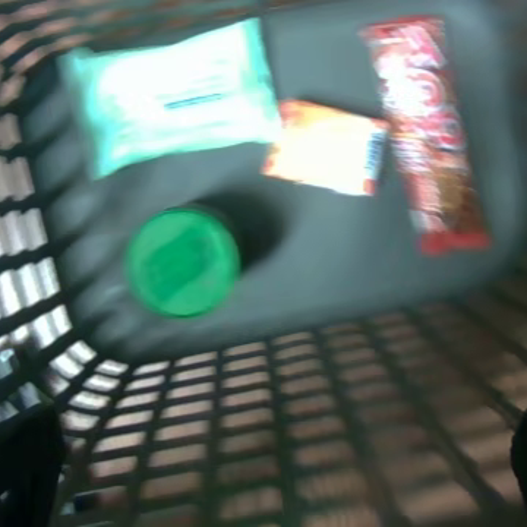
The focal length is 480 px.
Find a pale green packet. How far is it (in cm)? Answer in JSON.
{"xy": [179, 97], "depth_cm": 33.1}
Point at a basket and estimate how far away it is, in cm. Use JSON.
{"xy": [289, 410], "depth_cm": 26.6}
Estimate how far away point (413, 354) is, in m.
0.303
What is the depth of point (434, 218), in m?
0.367
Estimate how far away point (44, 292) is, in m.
0.324
